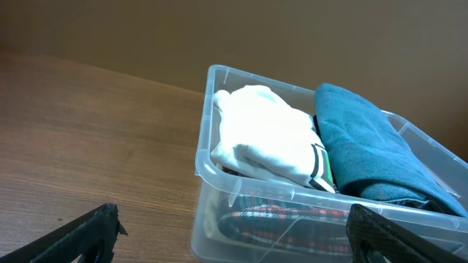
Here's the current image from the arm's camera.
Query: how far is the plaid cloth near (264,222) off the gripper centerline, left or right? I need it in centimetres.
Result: 2.6 cm to the right
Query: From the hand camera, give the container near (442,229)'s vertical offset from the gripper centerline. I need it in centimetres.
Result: 10.0 cm down
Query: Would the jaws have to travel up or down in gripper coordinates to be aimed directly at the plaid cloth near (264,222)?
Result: down
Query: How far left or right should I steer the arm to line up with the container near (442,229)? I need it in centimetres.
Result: 18.9 cm to the right
